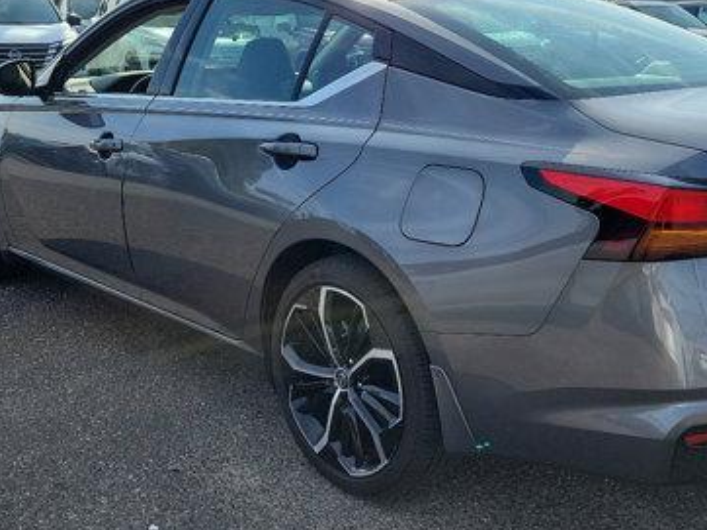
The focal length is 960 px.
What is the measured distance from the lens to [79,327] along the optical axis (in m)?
4.66

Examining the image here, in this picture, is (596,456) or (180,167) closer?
(596,456)

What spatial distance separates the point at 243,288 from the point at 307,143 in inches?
23.8

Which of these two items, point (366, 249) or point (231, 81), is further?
point (231, 81)

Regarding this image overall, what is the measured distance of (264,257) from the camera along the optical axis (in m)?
3.19

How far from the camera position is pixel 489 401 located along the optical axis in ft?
8.40

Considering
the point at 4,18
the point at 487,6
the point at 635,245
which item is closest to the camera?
the point at 635,245

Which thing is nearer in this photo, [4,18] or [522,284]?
[522,284]

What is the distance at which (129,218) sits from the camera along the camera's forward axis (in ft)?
12.6

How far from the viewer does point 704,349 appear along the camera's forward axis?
2177 mm

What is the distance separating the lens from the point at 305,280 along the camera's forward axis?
3.04 metres

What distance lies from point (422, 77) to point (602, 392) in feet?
3.49

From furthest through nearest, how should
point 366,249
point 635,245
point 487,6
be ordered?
point 487,6 > point 366,249 > point 635,245

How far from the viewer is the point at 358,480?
300 cm

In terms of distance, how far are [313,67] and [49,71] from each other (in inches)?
70.4

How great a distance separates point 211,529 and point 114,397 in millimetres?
1106

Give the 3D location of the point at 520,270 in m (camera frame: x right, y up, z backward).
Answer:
(0.42, -0.01, -2.39)

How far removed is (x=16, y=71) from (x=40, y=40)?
8.28 metres

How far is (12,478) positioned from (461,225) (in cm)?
174

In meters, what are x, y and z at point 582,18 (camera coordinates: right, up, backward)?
(0.84, 0.90, -3.44)

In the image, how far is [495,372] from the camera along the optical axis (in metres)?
2.51

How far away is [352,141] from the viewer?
2886 millimetres

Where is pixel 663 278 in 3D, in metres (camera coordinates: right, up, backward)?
(0.72, -0.03, -2.18)
